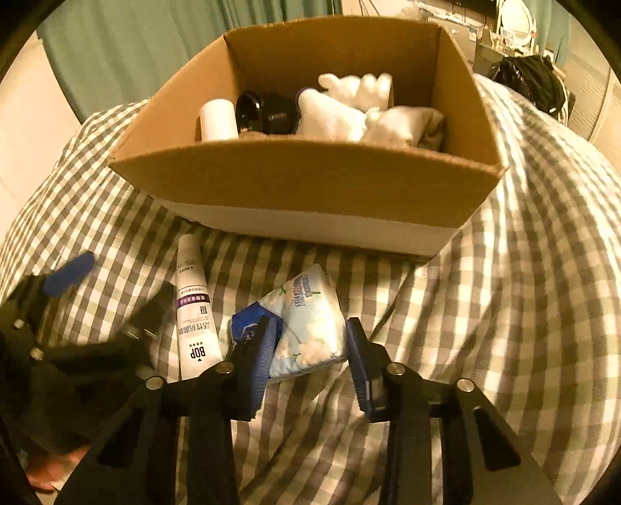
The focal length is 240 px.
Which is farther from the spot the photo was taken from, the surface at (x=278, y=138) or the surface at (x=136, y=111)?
Depth comparison of the surface at (x=278, y=138) and the surface at (x=136, y=111): the farther is the surface at (x=136, y=111).
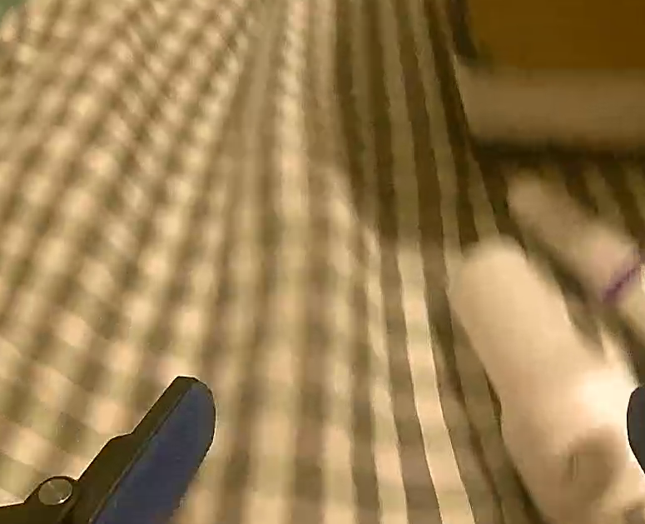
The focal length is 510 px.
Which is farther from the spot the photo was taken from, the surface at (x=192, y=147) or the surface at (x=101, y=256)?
Depth comparison of the surface at (x=192, y=147) and the surface at (x=101, y=256): the farther is the surface at (x=192, y=147).
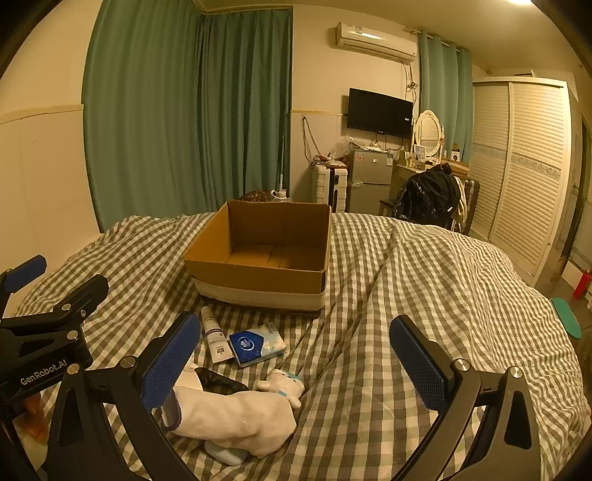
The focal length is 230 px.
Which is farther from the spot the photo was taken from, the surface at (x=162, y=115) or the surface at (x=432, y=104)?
Depth comparison of the surface at (x=162, y=115) and the surface at (x=432, y=104): the farther is the surface at (x=432, y=104).
